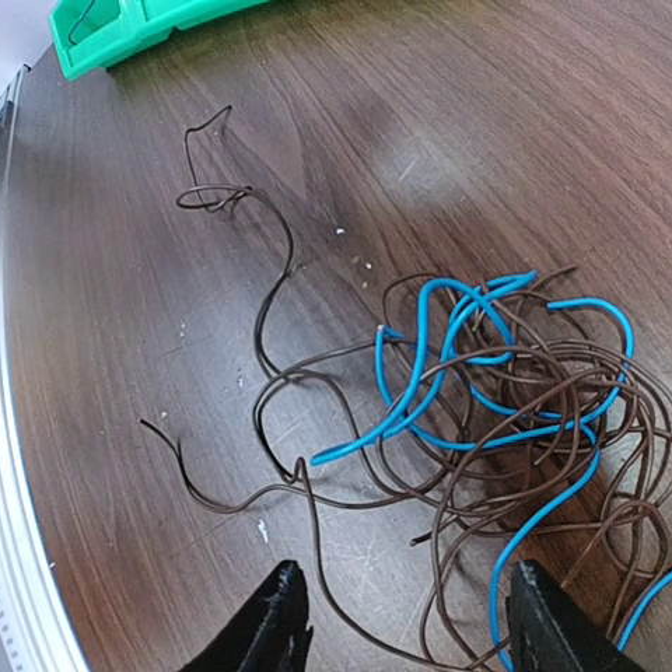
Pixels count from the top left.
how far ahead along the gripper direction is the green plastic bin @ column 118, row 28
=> The remaining forward travel before the fingers are even with the green plastic bin @ column 118, row 28 is 0.274 m.
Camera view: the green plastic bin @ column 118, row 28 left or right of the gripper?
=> Relative to the gripper, the green plastic bin @ column 118, row 28 is on the left.
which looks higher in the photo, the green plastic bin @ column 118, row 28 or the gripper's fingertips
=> In the photo, the green plastic bin @ column 118, row 28 appears higher than the gripper's fingertips.
